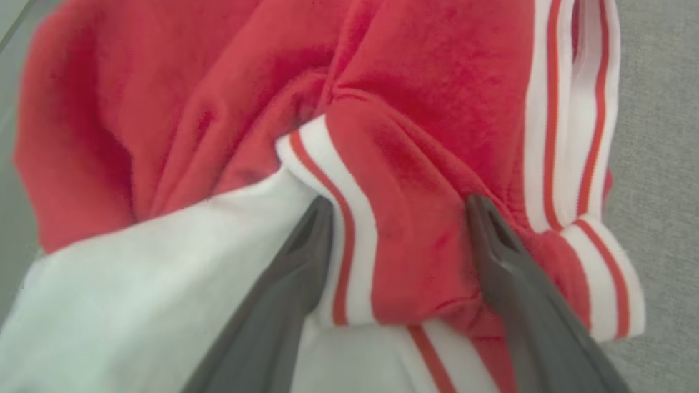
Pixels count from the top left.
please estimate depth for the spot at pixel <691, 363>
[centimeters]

9.3cm.

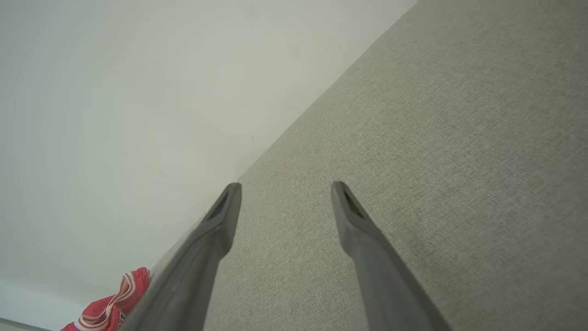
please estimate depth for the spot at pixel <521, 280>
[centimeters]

11.5cm.

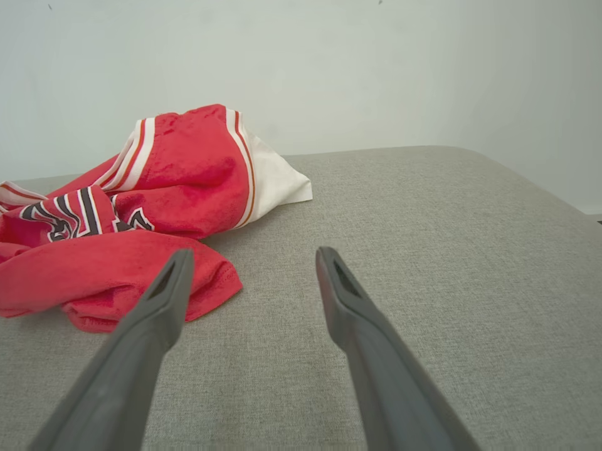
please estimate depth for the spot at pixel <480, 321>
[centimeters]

21.5cm.

